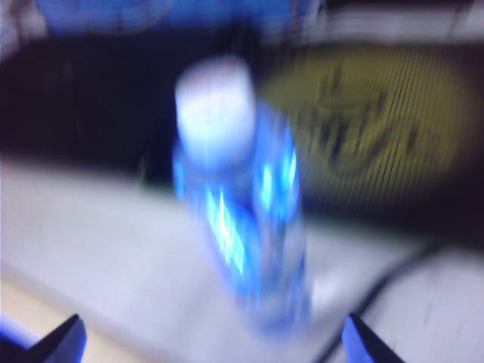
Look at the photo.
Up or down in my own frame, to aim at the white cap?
up
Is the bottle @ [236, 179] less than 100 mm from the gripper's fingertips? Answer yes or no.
yes
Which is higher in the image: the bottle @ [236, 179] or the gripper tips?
the bottle @ [236, 179]
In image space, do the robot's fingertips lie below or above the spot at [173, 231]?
below
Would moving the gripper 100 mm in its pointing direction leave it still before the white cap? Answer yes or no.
no
